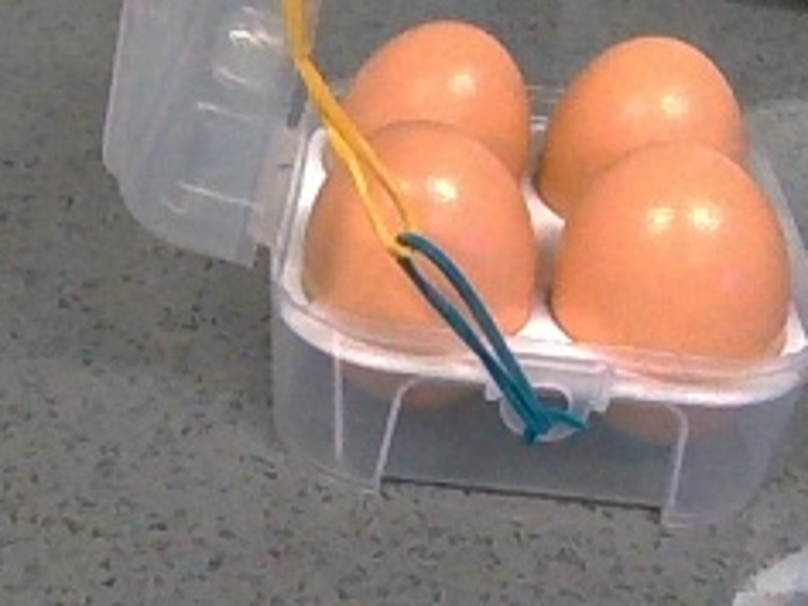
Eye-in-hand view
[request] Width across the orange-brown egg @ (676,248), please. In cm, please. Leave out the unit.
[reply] 3.8
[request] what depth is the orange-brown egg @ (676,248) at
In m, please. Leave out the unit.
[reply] 0.230
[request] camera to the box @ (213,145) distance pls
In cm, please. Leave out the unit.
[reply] 23.5
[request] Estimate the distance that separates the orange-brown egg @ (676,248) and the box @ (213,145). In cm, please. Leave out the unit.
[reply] 8.0
